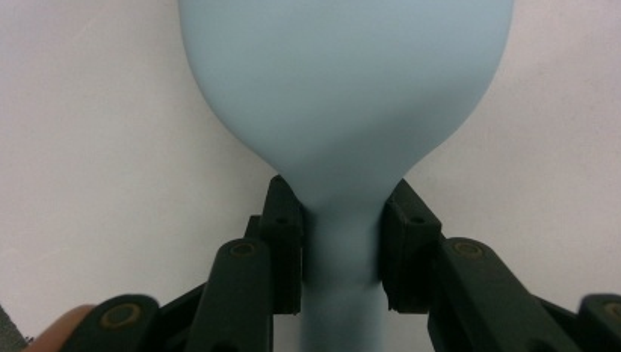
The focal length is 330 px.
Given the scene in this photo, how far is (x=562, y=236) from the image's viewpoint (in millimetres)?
113

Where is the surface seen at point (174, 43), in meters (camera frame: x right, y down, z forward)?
(-0.044, -0.043, 0.105)

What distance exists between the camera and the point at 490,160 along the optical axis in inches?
4.31

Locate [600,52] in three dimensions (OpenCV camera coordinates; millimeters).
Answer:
(92, -39, 104)

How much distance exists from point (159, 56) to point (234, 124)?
0.177 ft

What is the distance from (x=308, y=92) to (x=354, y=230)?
0.036m

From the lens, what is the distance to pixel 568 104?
106 millimetres

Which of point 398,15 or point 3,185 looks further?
point 3,185

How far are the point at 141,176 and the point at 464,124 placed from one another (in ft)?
0.361

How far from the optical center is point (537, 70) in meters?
0.105

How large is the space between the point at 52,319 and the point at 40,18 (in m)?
0.107

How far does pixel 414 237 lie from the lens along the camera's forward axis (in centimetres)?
7.3

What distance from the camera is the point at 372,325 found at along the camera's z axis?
3.41 inches

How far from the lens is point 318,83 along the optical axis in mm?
66

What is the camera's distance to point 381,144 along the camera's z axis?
0.071m

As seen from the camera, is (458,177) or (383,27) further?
(458,177)

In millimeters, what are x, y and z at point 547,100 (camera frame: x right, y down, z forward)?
(77, -25, 106)

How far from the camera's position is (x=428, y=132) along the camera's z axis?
0.236 feet

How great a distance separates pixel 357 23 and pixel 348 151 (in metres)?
0.026

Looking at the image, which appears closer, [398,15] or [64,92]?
[398,15]

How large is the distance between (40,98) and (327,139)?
0.338 ft
